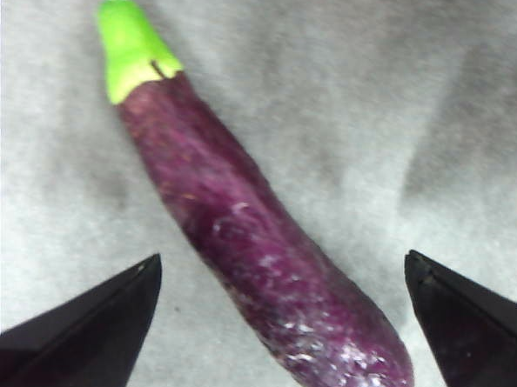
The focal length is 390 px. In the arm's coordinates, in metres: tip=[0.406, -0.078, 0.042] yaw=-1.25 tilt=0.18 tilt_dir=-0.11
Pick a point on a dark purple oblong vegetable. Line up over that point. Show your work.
Dark purple oblong vegetable: at (322, 328)
Going straight down, the gripper lands at: (284, 264)
Gap right in the image ≈ 0.011 m
Gap up in the image ≈ -0.018 m
Image right, in the arm's axes = (cos(yaw), sin(yaw)) = (cos(-1.25), sin(-1.25)) = (0.315, -0.949)
Image up, in the arm's axes = (-sin(yaw), cos(yaw)) = (0.949, 0.315)
Move = gap right × image right + gap up × image up = 0.011 × (0.315, -0.949) + (-0.018) × (0.949, 0.315) = (-0.014, -0.016) m
Target = tip + move = (0.406, -0.078) + (-0.014, -0.016) = (0.392, -0.094) m
Distance to move = √((-0.014)² + (-0.016)²) = 0.021 m
Lined up to begin with (within 0.02 m)? 0.021 ≥ 0.02, so no
